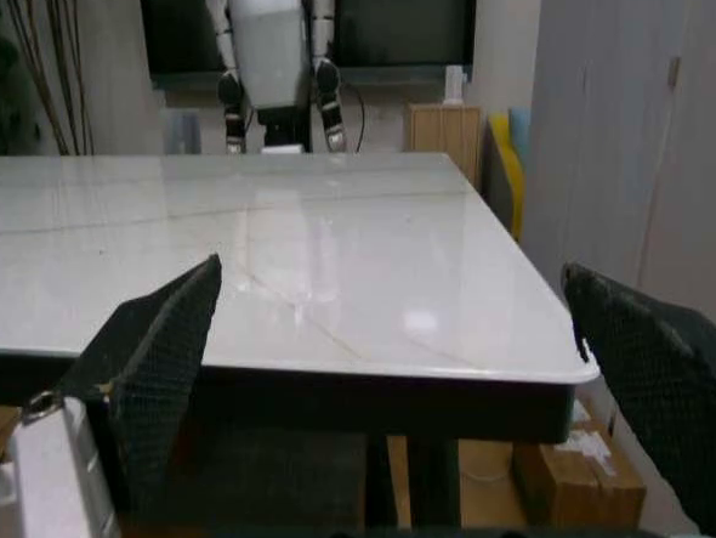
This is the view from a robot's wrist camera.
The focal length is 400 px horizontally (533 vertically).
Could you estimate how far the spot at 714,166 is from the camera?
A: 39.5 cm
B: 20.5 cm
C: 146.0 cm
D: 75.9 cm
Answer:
D
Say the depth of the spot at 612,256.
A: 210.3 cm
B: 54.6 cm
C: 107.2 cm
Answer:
C
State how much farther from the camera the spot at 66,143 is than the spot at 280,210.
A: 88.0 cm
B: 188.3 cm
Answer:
B
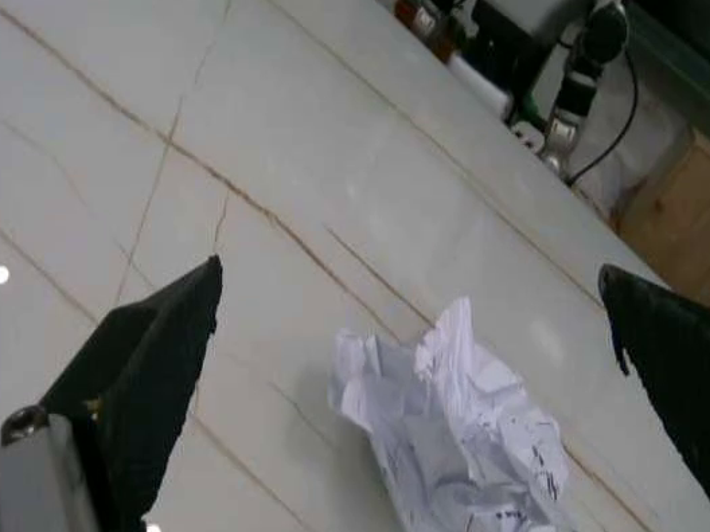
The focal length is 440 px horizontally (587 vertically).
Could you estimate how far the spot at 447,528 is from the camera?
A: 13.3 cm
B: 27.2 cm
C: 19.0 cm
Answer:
C
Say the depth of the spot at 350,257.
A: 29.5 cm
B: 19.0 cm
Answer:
A
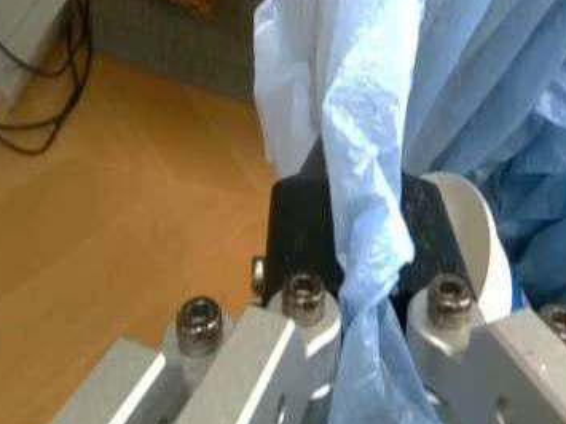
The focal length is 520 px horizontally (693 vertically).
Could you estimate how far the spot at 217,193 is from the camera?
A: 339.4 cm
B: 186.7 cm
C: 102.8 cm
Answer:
C
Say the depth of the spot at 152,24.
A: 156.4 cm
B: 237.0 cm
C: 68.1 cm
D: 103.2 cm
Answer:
D
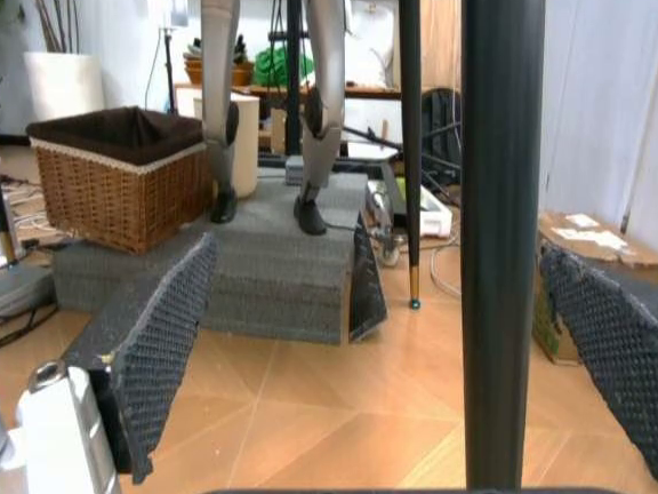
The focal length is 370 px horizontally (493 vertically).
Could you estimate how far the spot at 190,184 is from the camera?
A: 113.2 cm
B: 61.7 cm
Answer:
A
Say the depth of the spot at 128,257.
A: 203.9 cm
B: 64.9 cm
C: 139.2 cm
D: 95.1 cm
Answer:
D
